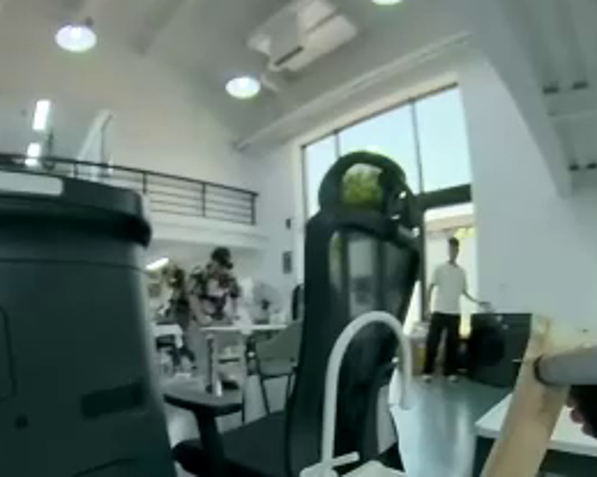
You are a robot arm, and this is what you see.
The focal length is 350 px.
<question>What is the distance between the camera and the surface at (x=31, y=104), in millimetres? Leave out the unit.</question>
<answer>4688</answer>
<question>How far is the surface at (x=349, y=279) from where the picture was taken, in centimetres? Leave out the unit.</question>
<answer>66.4</answer>
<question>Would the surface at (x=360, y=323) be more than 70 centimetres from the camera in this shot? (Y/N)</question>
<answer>N</answer>
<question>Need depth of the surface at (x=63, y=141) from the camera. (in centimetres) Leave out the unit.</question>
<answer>506.2</answer>
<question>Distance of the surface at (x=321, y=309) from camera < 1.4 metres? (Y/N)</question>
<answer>Y</answer>
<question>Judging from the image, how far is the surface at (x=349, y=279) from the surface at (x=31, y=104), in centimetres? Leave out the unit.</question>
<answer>615.1</answer>
